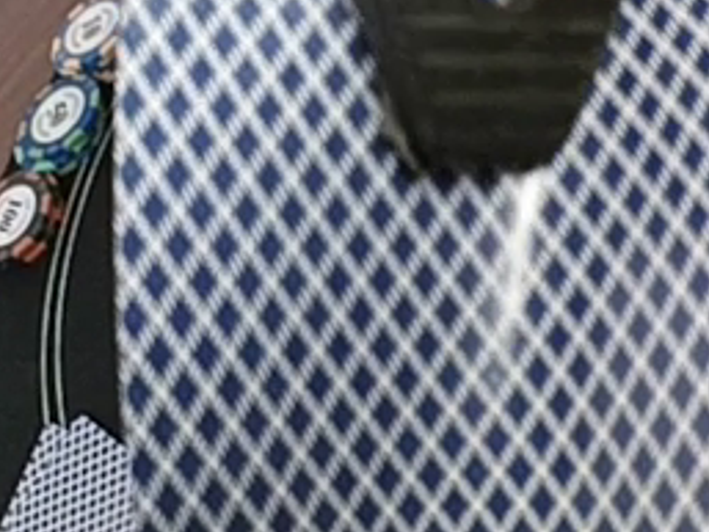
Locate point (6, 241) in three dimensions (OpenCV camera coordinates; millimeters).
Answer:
(-131, -8, 334)

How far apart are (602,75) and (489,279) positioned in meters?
0.02

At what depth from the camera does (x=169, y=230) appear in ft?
0.25

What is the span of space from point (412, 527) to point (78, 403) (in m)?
0.24

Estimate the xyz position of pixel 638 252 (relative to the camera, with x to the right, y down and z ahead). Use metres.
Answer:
(0.025, -0.001, 0.078)

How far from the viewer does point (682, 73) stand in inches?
3.28

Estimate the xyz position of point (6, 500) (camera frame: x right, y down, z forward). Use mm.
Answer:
(-117, 79, 291)

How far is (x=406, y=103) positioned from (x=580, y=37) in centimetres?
1.8

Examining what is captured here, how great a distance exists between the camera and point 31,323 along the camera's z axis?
322 mm

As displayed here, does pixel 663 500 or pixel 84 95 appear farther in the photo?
pixel 84 95

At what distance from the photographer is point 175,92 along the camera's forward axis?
7.7 centimetres

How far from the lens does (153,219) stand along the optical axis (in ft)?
0.25

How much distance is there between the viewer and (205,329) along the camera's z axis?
0.07 m

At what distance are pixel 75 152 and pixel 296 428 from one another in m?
0.29

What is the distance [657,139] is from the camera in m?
0.08

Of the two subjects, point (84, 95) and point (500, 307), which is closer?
point (500, 307)

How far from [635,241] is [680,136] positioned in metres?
0.01

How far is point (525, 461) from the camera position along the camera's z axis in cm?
7.4

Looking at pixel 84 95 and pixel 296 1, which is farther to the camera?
pixel 84 95

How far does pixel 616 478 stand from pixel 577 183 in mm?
26

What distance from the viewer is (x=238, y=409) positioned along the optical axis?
7.5cm
